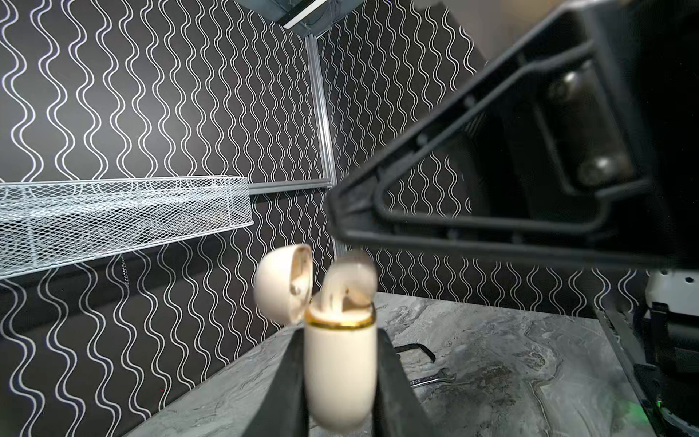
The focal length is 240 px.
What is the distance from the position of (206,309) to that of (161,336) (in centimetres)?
9.7

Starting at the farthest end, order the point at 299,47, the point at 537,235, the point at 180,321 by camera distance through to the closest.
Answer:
the point at 299,47 → the point at 180,321 → the point at 537,235

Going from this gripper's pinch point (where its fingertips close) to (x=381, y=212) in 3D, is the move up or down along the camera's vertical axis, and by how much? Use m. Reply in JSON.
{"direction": "up", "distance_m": 0.049}

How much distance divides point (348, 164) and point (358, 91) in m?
0.25

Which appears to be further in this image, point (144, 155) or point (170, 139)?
point (170, 139)

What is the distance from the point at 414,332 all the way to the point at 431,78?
65.7cm

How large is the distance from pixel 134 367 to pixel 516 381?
2.333 ft

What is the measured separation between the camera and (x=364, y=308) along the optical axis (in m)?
0.07

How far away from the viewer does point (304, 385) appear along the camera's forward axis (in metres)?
0.07

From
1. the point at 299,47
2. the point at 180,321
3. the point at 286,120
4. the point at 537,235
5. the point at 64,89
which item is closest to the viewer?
the point at 537,235

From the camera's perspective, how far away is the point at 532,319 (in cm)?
57.5

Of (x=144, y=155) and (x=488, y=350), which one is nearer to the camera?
(x=488, y=350)

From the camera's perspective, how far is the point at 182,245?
57.6cm

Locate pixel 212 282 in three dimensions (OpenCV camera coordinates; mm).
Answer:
(-332, 185, 619)

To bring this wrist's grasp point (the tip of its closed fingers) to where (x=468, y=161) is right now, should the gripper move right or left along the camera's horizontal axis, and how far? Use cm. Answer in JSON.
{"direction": "right", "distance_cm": 5.0}

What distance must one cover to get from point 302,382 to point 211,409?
557mm

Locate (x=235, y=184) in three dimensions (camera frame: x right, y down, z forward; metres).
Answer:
(-0.245, -0.043, 0.554)

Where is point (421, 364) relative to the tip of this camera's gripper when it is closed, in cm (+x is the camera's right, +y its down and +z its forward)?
(15.8, 24.9, 39.6)

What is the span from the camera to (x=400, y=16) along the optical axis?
0.76m

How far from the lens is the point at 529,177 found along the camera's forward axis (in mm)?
73

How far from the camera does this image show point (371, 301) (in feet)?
0.24

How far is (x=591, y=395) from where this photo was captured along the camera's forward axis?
0.37m

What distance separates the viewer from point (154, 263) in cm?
53.0

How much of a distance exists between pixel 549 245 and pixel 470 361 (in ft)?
1.77

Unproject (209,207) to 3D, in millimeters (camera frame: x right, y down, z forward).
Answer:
(-272, 5, 497)

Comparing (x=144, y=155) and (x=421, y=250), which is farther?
(x=144, y=155)

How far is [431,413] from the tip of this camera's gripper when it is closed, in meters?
0.41
